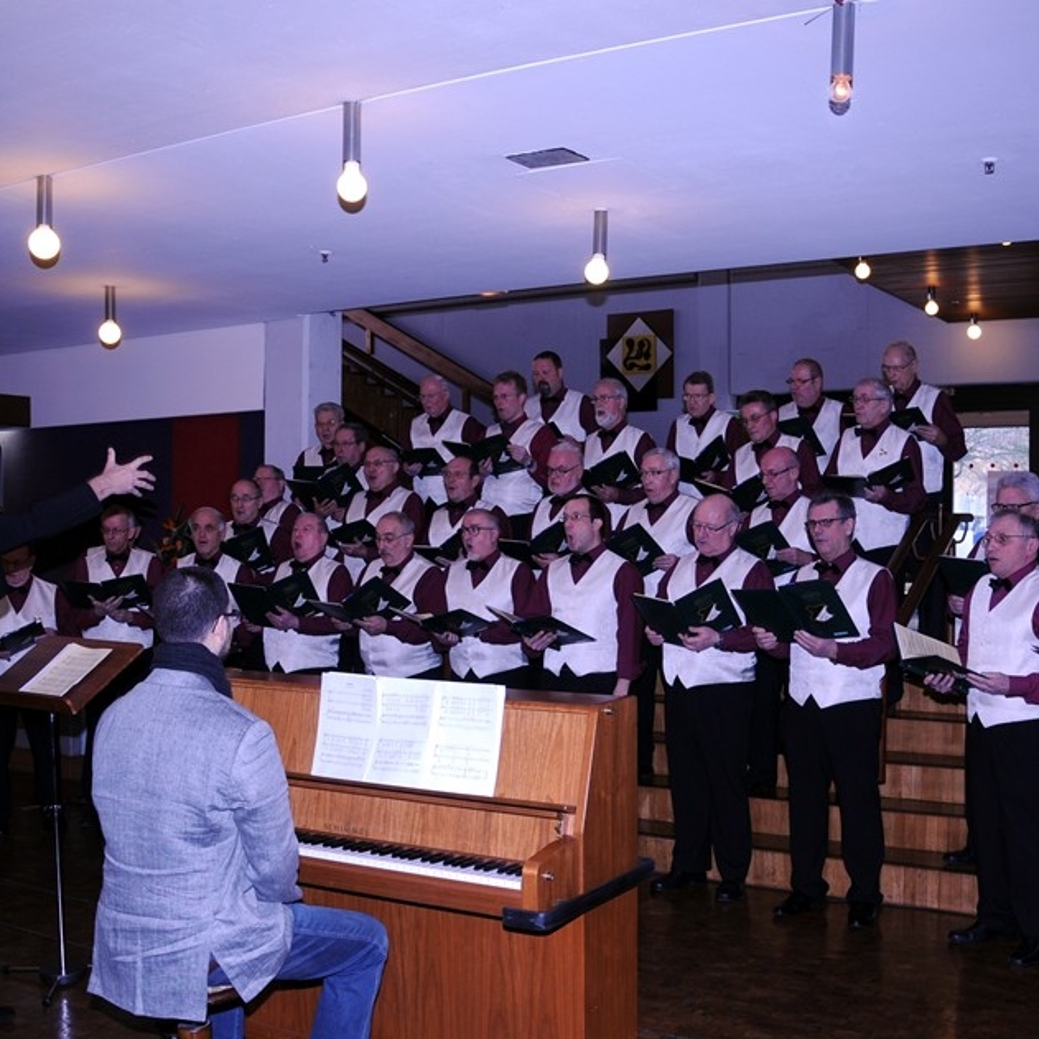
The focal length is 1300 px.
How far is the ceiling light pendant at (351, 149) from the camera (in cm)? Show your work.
Endpoints: (352, 100), (352, 214)
Physical size: about 42.6 cm
Size in pixels = 214 - 100 = 114 px
Distance = focal length * physical size / size in pixels = 1300 * 42.6 / 114 = 485.8 cm
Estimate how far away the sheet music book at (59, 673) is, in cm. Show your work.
Endpoints: (19, 690), (111, 649)
Physical size: about 35.0 cm
Size in pixels = sqrt((111 - 19)^2 + (690 - 649)^2) = 101 px
Distance = focal length * physical size / size in pixels = 1300 * 35.0 / 101 = 450.5 cm
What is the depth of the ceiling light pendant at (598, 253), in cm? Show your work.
Endpoints: (597, 209), (597, 287)
Physical size: about 36.0 cm
Size in pixels = 287 - 209 = 78 px
Distance = focal length * physical size / size in pixels = 1300 * 36.0 / 78 = 600.0 cm
